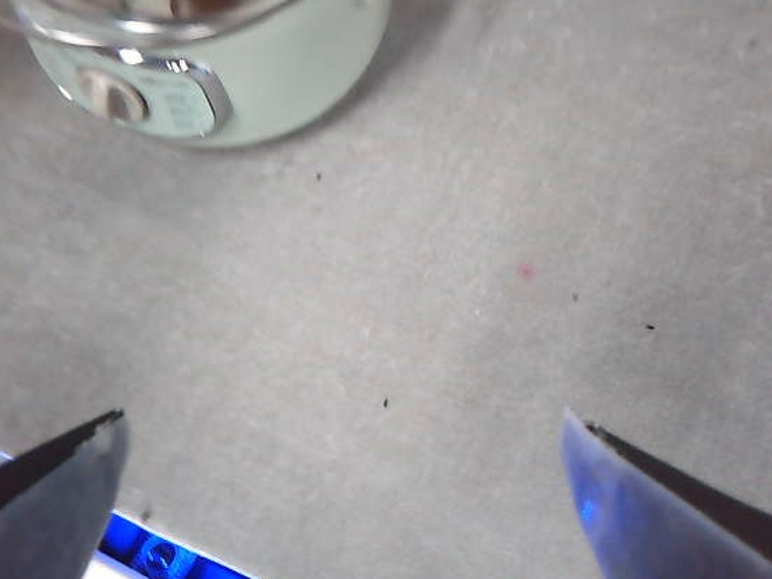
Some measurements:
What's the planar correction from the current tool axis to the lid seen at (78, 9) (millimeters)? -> left 141, up 97
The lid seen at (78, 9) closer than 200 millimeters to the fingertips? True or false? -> False
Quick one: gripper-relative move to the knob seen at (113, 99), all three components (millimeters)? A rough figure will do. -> left 137, up 52, forward 260
